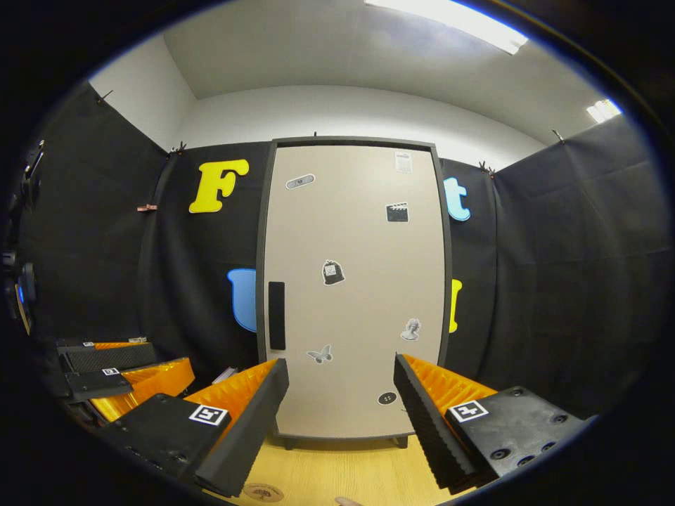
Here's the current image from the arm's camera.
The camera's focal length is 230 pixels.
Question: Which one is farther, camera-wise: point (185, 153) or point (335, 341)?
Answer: Point (185, 153)

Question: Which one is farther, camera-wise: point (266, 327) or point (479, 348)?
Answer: Point (479, 348)

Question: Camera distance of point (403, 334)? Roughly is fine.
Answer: 15 inches

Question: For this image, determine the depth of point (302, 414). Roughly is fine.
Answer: 14 inches

